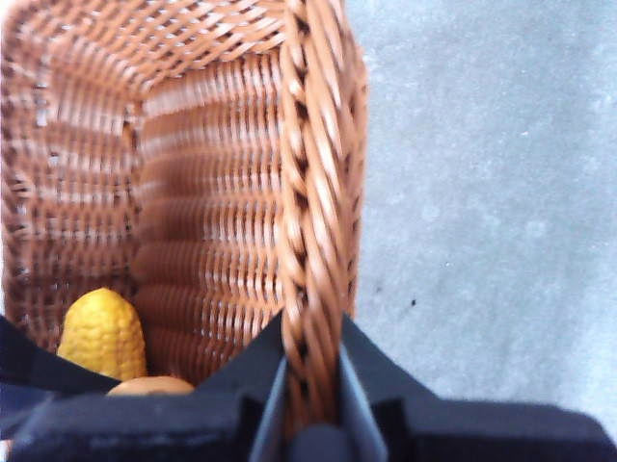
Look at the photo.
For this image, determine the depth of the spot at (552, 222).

about 0.255 m

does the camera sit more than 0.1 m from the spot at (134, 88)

yes

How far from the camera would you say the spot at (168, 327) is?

about 0.210 m

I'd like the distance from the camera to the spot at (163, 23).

about 0.193 m

